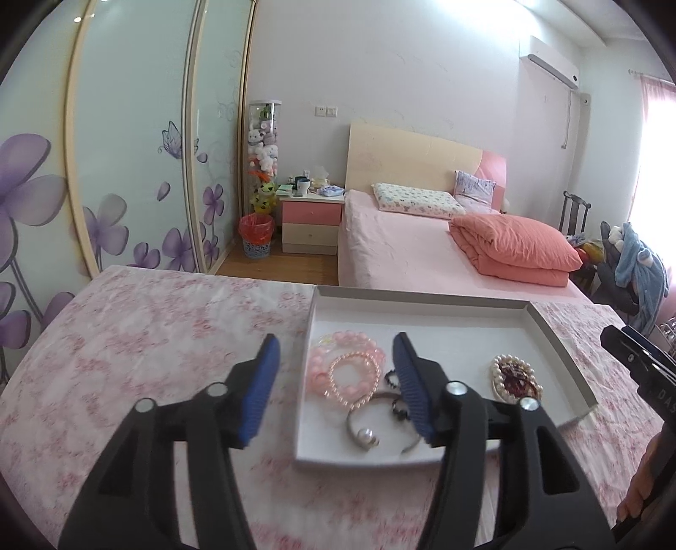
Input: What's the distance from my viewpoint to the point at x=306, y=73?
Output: 62.4 inches.
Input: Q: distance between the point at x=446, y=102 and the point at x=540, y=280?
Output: 64.4 inches.
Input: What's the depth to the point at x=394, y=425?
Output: 7.6 inches.
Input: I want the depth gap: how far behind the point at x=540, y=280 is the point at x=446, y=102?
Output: 25.7 inches.
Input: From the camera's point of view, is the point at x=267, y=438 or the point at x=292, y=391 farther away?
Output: The point at x=292, y=391.
